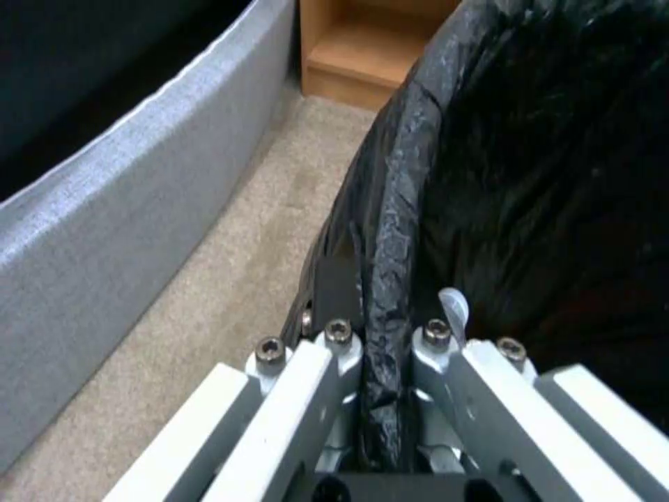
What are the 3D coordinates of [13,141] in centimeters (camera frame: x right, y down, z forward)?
(-28.6, -7.2, 29.8)

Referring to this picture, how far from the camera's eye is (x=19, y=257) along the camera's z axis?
292 mm

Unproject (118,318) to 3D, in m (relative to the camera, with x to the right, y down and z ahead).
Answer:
(-0.267, 0.063, 0.414)

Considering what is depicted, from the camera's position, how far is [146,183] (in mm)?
387

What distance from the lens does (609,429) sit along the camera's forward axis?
66 millimetres

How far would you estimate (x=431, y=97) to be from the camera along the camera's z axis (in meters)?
0.116

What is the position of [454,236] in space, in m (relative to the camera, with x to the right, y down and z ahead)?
(0.074, -0.007, 0.211)

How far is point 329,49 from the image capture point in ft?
2.421

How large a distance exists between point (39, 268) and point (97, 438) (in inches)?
6.29

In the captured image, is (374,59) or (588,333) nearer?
(588,333)

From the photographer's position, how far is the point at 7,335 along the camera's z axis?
30.4cm

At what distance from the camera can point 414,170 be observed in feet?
0.360

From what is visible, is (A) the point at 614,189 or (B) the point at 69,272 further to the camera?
(B) the point at 69,272

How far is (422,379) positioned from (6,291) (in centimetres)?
36.7

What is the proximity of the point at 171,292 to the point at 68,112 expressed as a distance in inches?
8.24

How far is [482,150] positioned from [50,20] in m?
0.368

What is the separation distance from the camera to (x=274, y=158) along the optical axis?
64.4 cm

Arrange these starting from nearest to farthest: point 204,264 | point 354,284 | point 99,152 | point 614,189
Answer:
point 354,284 → point 614,189 → point 99,152 → point 204,264

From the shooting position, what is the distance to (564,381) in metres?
0.076

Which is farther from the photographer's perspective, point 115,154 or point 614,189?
point 115,154

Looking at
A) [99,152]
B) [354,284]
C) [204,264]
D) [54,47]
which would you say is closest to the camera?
[354,284]

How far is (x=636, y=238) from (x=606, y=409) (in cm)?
16.0

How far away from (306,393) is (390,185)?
0.056 meters
